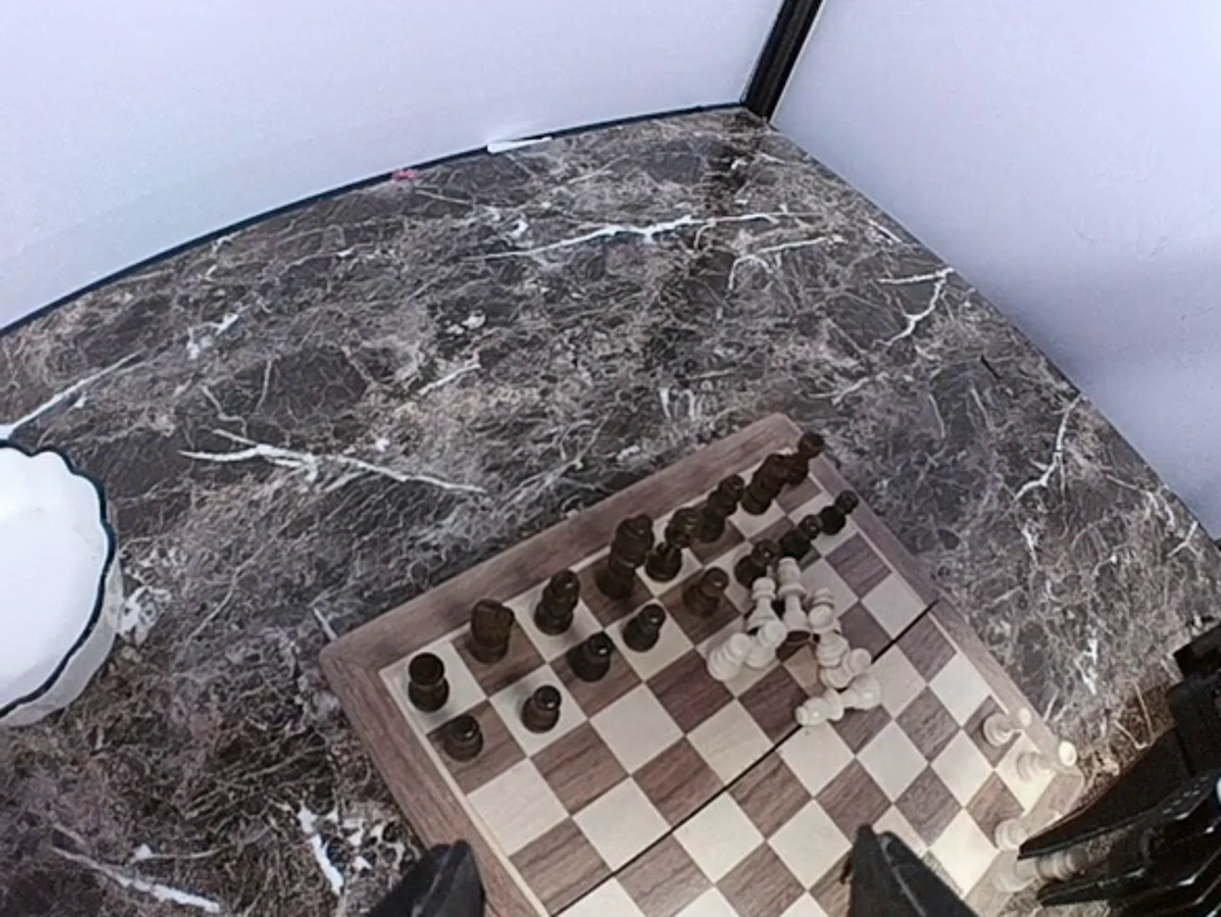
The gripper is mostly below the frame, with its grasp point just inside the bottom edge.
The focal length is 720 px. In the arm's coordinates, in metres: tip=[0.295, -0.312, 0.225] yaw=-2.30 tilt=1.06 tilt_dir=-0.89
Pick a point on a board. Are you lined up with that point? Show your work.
Board: pixel (659, 838)
Where the gripper would land, going straight down: (520, 913)
Gap right in the image ≈ 0.052 m
Gap up in the image ≈ 0.033 m
Image right, in the arm's axes = (cos(yaw), sin(yaw)) = (cos(-2.30), sin(-2.30)) = (-0.666, -0.746)
Image up, in the arm's axes = (-sin(yaw), cos(yaw)) = (0.746, -0.666)
Move = gap right × image right + gap up × image up = 0.052 × (-0.666, -0.746) + 0.033 × (0.746, -0.666) = (-0.010, -0.061) m
Goal = tip + move = (0.295, -0.312) + (-0.010, -0.061) = (0.285, -0.373) m
Distance to move = √((-0.010)² + (-0.061)²) = 0.062 m
Lined up (within 0.02 m)? 0.062 ≥ 0.02, so no
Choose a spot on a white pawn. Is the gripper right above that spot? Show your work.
White pawn: pixel (730, 655)
Where the gripper would land, going straight down: (520, 913)
Gap right in the image ≈ 0.080 m
Gap up in the image ≈ 0.110 m
Image right, in the arm's axes = (cos(yaw), sin(yaw)) = (cos(-2.30), sin(-2.30)) = (-0.666, -0.746)
Image up, in the arm's axes = (-sin(yaw), cos(yaw)) = (0.746, -0.666)
Move = gap right × image right + gap up × image up = 0.080 × (-0.666, -0.746) + 0.110 × (0.746, -0.666) = (0.029, -0.133) m
Goal = tip + move = (0.295, -0.312) + (0.029, -0.133) = (0.324, -0.445) m
Distance to move = √(0.029² + (-0.133)²) = 0.136 m
Lined up (within 0.02 m)? 0.136 ≥ 0.02, so no
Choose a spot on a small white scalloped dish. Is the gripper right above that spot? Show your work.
Small white scalloped dish: pixel (57, 540)
Where the gripper would land, going straight down: (520, 913)
Gap right in the image ≈ -0.253 m
Gap up in the image ≈ 0.132 m
Image right, in the arm's axes = (cos(yaw), sin(yaw)) = (cos(-2.30), sin(-2.30)) = (-0.666, -0.746)
Image up, in the arm's axes = (-sin(yaw), cos(yaw)) = (0.746, -0.666)
Move = gap right × image right + gap up × image up = -0.253 × (-0.666, -0.746) + 0.132 × (0.746, -0.666) = (0.267, 0.101) m
Goal = tip + move = (0.295, -0.312) + (0.267, 0.101) = (0.562, -0.211) m
Distance to move = √(0.267² + 0.101²) = 0.285 m
Lined up (within 0.02 m)? 0.285 ≥ 0.02, so no
